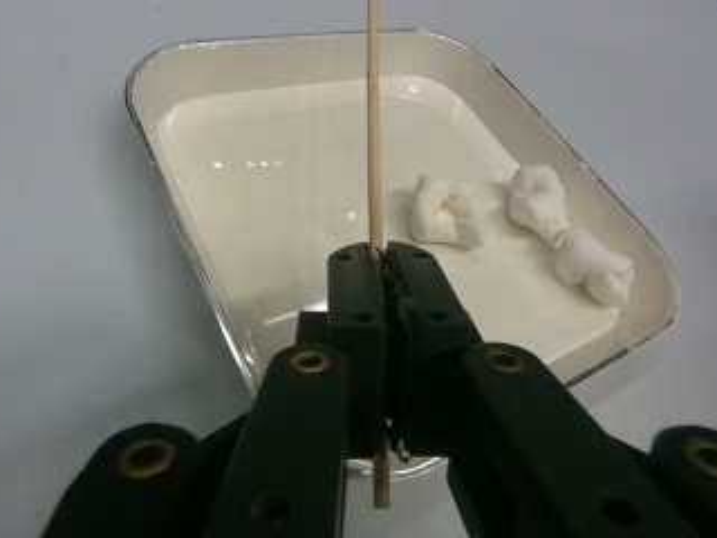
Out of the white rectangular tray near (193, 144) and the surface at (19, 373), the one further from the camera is the white rectangular tray near (193, 144).
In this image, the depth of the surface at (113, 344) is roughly 117 mm.
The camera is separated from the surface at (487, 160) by 199 mm.
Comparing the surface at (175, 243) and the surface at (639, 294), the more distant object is the surface at (639, 294).
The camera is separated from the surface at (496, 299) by 160 mm.
